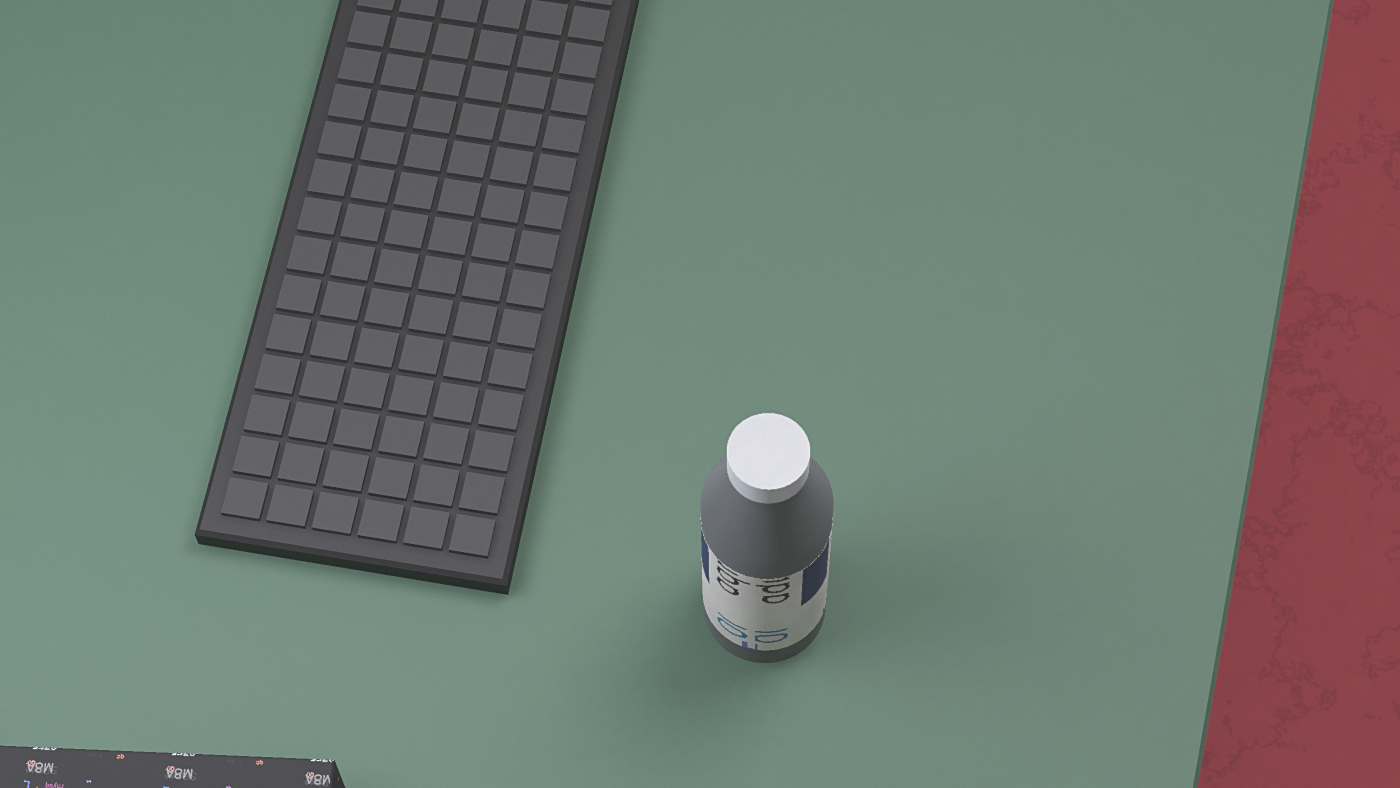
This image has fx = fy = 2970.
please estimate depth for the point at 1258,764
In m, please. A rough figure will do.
About 2.1 m
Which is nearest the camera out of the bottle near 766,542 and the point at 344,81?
The bottle near 766,542
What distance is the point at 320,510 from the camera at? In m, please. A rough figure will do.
About 1.2 m
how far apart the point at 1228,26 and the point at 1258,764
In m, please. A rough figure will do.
About 0.9 m
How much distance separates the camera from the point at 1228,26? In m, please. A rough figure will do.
About 1.3 m
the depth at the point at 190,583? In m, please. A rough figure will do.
About 1.2 m
